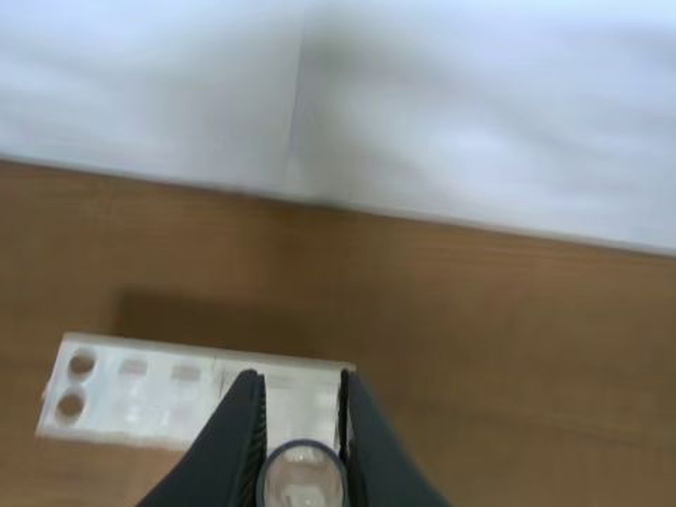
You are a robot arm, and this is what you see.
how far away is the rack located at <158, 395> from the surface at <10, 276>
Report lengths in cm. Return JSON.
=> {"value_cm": 19.7}
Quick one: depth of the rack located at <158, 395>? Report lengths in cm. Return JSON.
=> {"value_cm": 25.9}
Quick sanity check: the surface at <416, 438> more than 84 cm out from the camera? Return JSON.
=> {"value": false}
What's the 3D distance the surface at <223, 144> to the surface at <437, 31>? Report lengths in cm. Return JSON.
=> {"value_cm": 18.1}
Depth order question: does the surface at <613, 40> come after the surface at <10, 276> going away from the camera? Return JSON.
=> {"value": false}
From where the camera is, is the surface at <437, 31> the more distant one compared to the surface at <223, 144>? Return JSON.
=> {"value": false}
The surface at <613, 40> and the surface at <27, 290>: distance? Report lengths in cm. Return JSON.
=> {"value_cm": 43.1}
